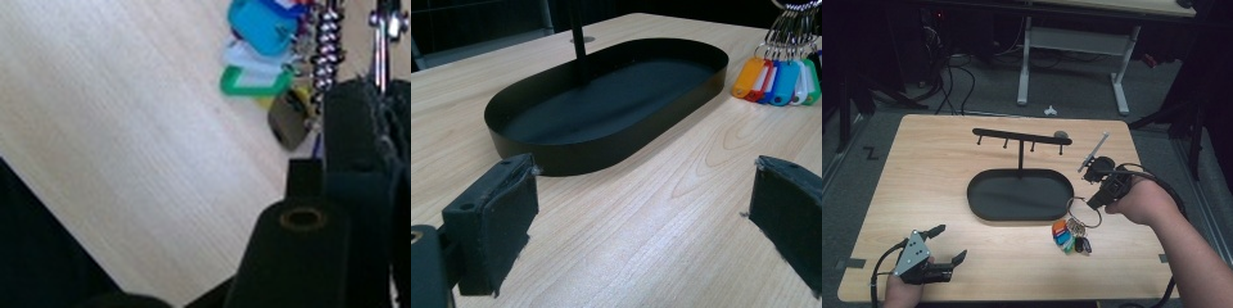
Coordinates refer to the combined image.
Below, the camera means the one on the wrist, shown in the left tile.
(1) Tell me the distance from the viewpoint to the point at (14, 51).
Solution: Around 289 millimetres.
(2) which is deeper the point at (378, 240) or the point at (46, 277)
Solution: Farther: the point at (46, 277)
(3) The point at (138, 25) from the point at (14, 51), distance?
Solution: 60 millimetres or so.
